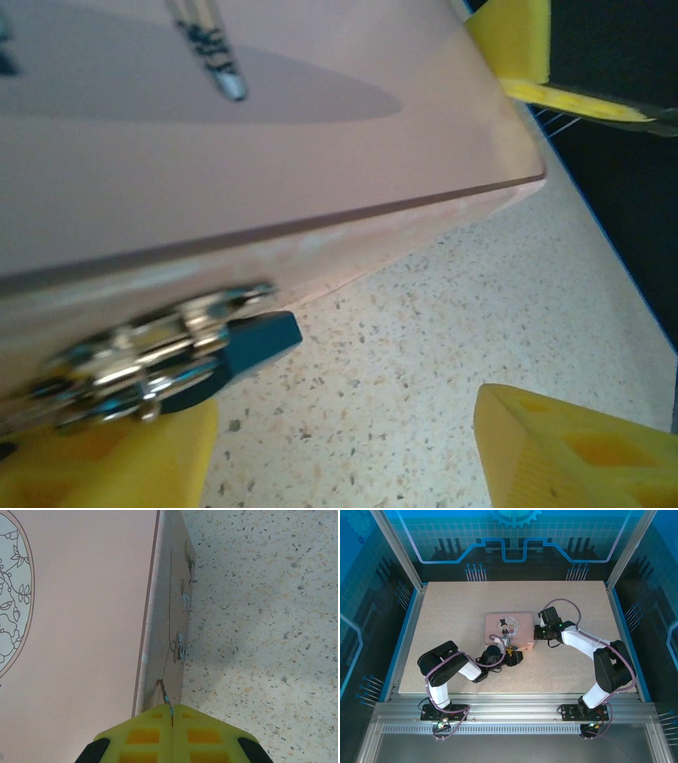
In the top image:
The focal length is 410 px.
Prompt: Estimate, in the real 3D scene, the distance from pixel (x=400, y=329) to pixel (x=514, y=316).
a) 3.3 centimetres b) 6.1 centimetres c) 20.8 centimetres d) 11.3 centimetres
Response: d

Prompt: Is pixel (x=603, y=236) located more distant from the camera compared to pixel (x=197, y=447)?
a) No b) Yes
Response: b

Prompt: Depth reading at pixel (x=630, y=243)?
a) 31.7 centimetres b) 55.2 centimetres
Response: b

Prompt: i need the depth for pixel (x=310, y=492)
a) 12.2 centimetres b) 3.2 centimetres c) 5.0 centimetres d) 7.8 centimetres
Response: a

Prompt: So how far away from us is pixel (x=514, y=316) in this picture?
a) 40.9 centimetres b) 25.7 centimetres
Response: b

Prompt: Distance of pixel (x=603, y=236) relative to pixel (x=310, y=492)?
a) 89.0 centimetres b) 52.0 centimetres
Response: b

